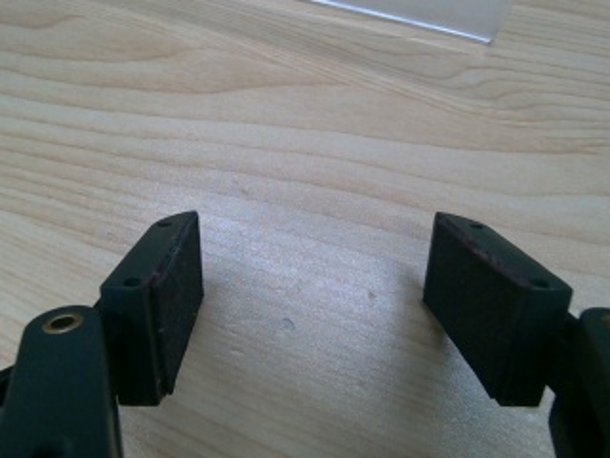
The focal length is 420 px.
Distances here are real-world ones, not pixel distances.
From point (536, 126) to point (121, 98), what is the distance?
5.43 inches

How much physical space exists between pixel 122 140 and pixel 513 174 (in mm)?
121

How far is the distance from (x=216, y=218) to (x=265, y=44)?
75mm

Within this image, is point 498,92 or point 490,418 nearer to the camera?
point 490,418

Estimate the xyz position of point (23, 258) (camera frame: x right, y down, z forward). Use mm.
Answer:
(-76, 8, 107)

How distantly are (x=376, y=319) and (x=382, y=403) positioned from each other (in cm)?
2.0

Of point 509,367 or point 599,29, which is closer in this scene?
point 509,367

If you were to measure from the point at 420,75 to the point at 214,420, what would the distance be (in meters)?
0.127

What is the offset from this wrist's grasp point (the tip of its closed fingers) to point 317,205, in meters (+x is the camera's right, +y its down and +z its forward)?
(0.001, -0.013, 0.007)

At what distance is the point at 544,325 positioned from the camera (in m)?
0.064

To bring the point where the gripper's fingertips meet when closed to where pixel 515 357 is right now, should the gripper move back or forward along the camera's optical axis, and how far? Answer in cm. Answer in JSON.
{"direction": "back", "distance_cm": 4.7}

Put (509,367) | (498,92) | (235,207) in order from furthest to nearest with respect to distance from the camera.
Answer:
1. (498,92)
2. (235,207)
3. (509,367)

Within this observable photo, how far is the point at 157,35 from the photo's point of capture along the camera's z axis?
0.498 feet

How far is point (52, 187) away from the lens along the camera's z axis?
0.118 m

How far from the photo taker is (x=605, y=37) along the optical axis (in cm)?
16.2

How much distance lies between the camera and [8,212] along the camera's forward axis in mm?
114

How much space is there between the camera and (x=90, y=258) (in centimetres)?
10.9

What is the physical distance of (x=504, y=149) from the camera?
13.3 centimetres

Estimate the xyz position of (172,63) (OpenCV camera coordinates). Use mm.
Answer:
(-47, -59, 145)

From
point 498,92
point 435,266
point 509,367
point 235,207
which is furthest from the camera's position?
point 498,92

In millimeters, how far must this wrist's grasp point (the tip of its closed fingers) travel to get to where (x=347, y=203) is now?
19

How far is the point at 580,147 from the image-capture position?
0.135 m

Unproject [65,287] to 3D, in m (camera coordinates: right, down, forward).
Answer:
(-0.062, 0.015, 0.104)

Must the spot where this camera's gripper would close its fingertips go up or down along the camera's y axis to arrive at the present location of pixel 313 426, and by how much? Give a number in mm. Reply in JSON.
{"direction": "down", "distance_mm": 38}

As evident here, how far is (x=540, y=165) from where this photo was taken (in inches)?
5.17

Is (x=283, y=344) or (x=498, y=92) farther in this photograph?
(x=498, y=92)
